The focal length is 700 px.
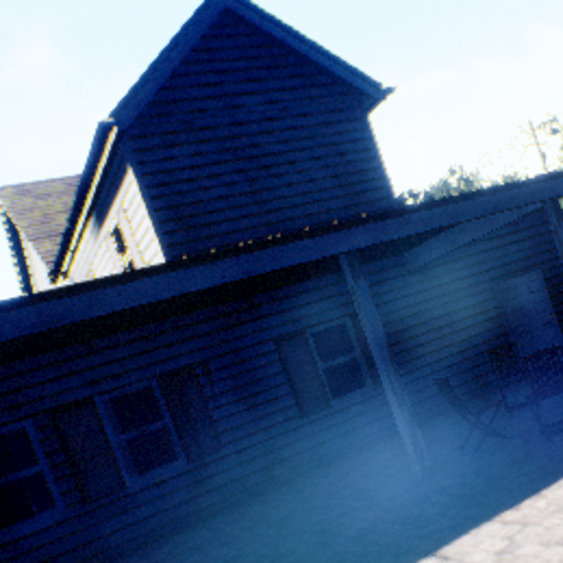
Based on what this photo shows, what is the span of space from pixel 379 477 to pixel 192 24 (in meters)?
9.00

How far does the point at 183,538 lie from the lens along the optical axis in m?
11.0

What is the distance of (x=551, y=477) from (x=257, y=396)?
741 centimetres

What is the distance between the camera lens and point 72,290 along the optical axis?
763 cm

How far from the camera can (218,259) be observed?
8272 millimetres

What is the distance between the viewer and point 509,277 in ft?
52.8

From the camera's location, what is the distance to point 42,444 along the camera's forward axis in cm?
1195

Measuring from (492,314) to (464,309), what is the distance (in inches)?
31.7

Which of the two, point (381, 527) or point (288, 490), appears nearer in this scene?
point (381, 527)

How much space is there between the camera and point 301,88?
15.2 meters

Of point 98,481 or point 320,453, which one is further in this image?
point 320,453

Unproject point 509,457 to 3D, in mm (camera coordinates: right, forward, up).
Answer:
(2814, 8103, -2176)

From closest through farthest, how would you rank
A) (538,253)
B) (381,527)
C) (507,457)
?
1. (381,527)
2. (507,457)
3. (538,253)

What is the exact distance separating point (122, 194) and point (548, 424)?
9476 millimetres

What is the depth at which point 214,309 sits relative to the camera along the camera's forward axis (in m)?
13.4

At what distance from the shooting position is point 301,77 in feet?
50.2

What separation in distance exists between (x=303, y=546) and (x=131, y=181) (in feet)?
27.1

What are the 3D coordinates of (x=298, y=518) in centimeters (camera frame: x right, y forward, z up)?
(24, 924, -320)

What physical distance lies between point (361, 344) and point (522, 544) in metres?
9.21

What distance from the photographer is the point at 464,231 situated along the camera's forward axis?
13.1m

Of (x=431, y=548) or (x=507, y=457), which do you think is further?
(x=507, y=457)

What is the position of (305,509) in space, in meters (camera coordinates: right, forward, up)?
(0.34, 9.64, -3.22)

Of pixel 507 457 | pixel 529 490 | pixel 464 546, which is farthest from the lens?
pixel 507 457
